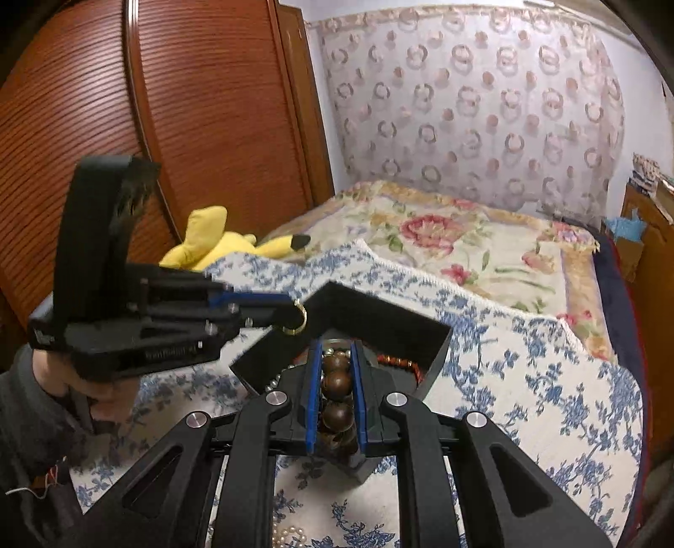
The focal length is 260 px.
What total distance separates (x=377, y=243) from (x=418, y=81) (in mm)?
1423

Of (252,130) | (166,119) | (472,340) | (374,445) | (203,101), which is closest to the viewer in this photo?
(374,445)

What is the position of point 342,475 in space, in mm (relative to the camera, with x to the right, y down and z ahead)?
(5, 143, 157)

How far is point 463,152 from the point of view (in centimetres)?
152.0

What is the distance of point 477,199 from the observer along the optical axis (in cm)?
166.7

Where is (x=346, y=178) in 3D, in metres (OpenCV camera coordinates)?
(0.093, -0.963, 2.222)

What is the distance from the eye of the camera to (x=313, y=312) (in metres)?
0.247

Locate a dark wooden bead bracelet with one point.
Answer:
[337,382]

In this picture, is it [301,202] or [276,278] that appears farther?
[301,202]

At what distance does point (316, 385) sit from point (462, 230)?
3.364ft

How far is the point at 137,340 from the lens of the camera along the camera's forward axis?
0.087m

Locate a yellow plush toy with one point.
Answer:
[219, 249]

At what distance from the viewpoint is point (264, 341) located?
0.684ft

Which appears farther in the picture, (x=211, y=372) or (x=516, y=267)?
(x=516, y=267)

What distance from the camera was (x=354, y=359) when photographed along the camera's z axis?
0.106 meters

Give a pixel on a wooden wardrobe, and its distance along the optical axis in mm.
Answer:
(190, 106), 644 mm

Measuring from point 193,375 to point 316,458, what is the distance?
17.1 cm

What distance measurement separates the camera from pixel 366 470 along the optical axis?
5.23 inches

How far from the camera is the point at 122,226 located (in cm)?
9.8

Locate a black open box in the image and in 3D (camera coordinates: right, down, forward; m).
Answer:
[379, 312], at (0.039, 0.024, 0.225)

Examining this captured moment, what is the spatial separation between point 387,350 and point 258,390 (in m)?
0.127
